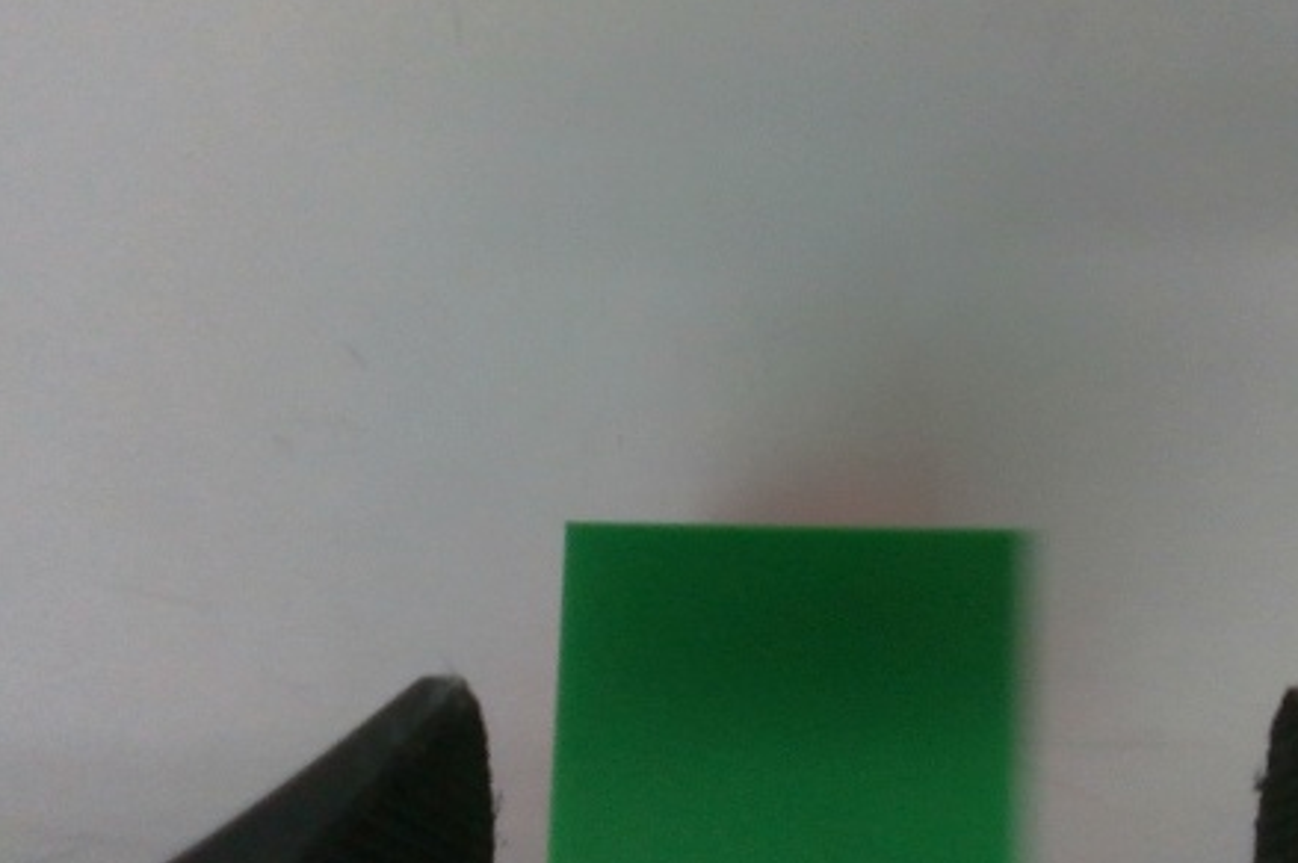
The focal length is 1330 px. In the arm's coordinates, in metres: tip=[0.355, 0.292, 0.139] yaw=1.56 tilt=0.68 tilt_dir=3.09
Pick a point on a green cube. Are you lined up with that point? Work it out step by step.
Green cube: pixel (787, 734)
Going straight down, the gripper lands at: (849, 804)
Offset right in the image ≈ -0.006 m
Offset up in the image ≈ 0.007 m
Image right, in the arm's axes = (cos(yaw), sin(yaw)) = (cos(1.56), sin(1.56)) = (0.011, 1.000)
Image up, in the arm's axes = (-sin(yaw), cos(yaw)) = (-1.000, 0.011)
Move = offset right × image right + offset up × image up = -0.006 × (0.011, 1.000) + 0.007 × (-1.000, 0.011) = (-0.007, -0.006) m
New position = tip + move = (0.355, 0.292) + (-0.007, -0.006) = (0.348, 0.286) m
Length of the move = √((-0.007)² + (-0.006)²) = 0.009 m
Lined up (within 0.02 m)? 0.009 < 0.02, so yes
